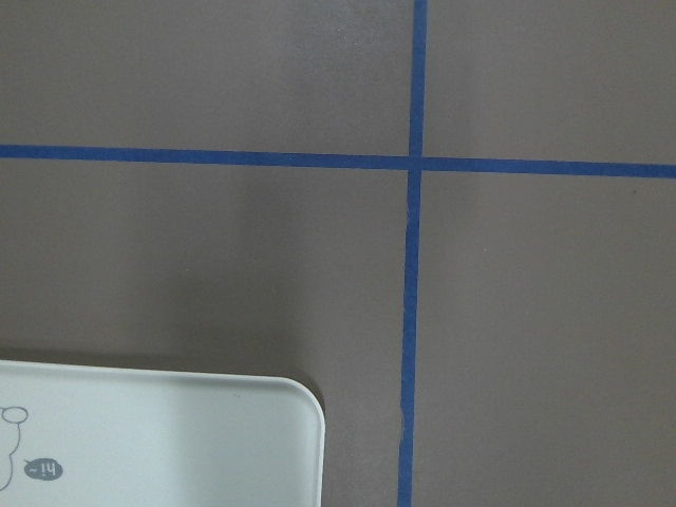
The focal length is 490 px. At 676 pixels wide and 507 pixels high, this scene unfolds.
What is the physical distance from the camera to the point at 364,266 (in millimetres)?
358

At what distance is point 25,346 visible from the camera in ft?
1.178

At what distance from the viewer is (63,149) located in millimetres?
361

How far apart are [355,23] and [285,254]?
0.179m

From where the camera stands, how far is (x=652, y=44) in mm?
360

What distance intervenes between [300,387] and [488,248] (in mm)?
170

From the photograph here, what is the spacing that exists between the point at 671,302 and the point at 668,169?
98 millimetres

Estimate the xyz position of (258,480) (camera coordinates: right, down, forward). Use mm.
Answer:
(-58, 165, 352)

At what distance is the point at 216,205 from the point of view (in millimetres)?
360

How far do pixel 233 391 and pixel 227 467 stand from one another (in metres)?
0.055

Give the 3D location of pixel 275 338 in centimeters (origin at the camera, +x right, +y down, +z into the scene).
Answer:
(-4.6, 6.4, 35.8)

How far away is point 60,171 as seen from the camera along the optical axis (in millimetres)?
362

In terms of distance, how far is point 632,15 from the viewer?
360 mm

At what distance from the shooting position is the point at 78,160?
36.2 cm

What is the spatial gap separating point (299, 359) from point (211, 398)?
2.71 inches

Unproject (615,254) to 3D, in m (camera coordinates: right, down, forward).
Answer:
(0.203, 0.002, 0.357)

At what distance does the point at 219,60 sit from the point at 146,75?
55 mm

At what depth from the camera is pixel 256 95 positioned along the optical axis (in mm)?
362
